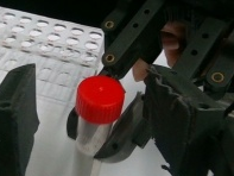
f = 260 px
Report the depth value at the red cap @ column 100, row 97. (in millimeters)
The depth is 112 millimeters.
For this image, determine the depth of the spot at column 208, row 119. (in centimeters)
It's about 7.5 centimeters away.
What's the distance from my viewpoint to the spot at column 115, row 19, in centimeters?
That's 16.1 centimeters.
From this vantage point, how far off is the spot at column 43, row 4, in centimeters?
Its depth is about 100.4 centimeters.
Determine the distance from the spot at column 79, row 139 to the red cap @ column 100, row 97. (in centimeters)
Around 3.0 centimeters, point to point.
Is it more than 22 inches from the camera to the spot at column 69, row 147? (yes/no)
No
